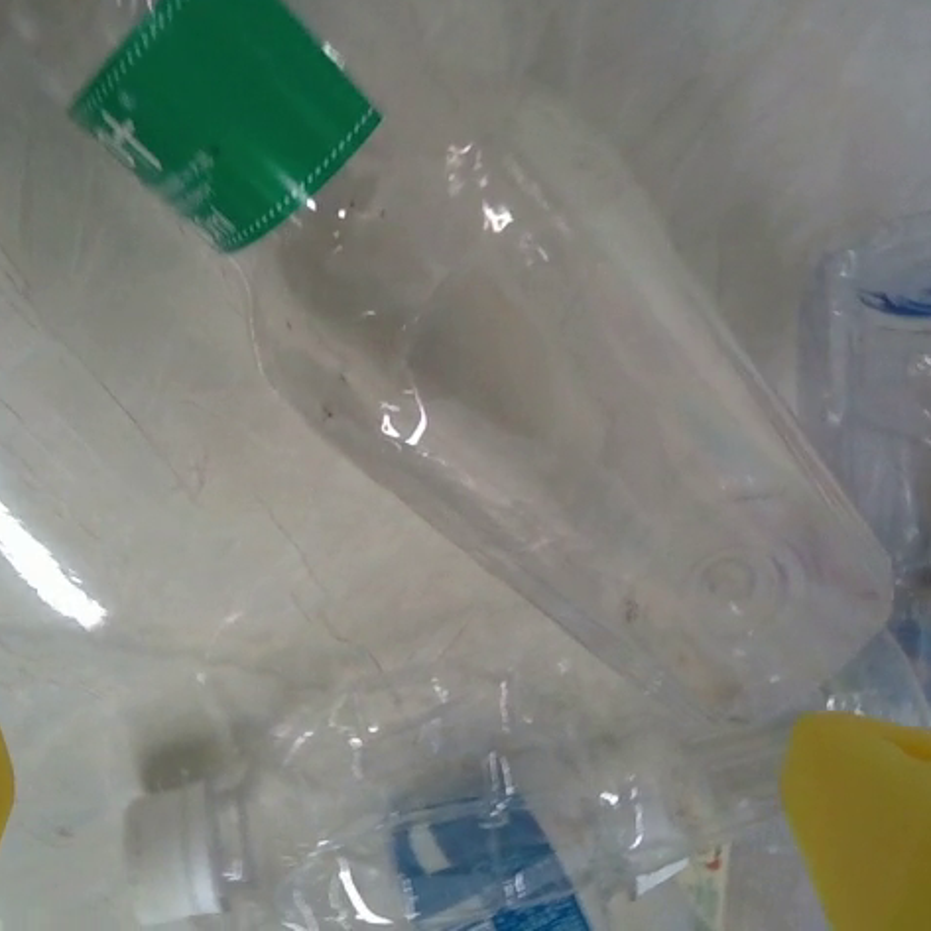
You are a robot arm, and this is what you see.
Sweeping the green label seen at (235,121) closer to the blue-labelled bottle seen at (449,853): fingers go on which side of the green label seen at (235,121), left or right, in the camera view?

left

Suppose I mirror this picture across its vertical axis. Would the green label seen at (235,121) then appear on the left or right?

right

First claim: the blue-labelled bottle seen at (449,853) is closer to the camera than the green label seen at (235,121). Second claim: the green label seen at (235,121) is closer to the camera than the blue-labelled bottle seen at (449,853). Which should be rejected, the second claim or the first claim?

the first claim

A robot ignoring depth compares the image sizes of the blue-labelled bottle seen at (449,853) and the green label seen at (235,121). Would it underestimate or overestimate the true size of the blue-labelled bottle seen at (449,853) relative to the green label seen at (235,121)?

underestimate

